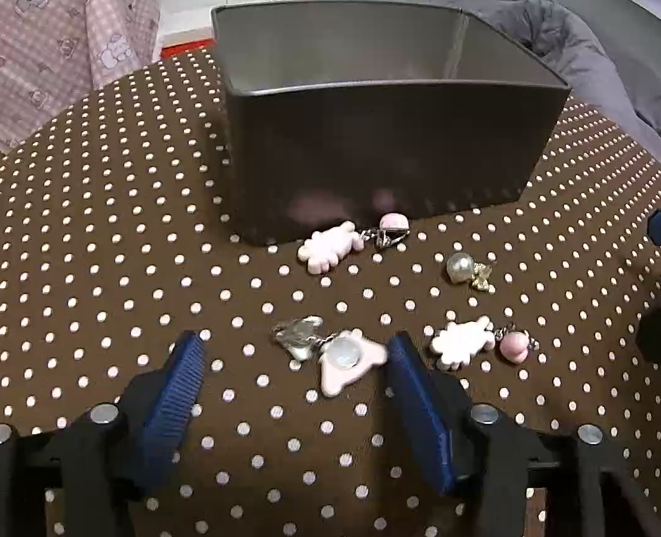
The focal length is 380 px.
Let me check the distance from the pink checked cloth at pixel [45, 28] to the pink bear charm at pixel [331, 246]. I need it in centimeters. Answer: 85.0 cm
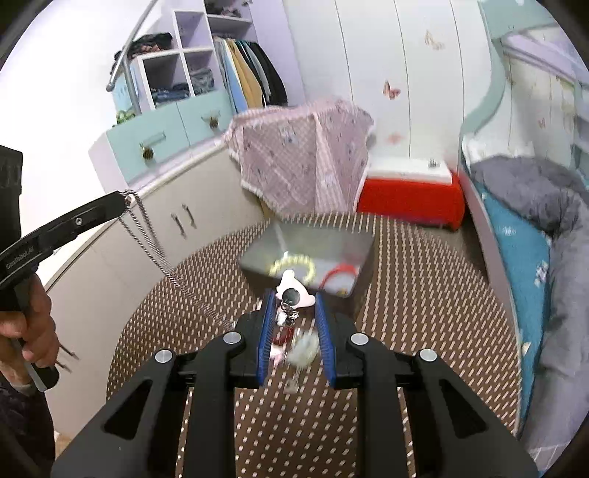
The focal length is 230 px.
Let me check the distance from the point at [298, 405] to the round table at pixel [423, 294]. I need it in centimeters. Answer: 19.6 cm
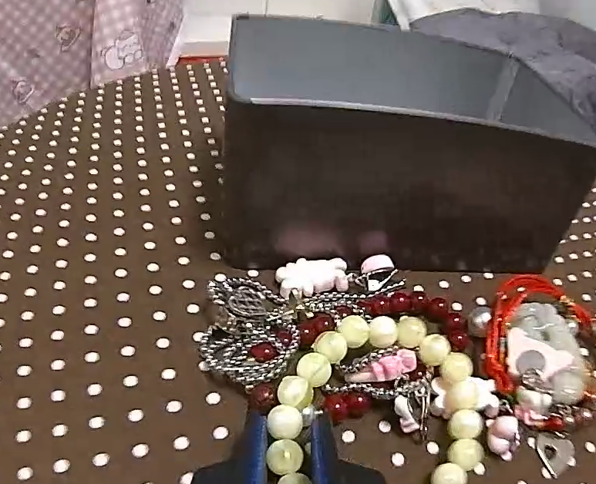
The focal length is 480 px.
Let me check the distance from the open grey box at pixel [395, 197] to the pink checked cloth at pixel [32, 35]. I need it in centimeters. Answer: 86.9 cm
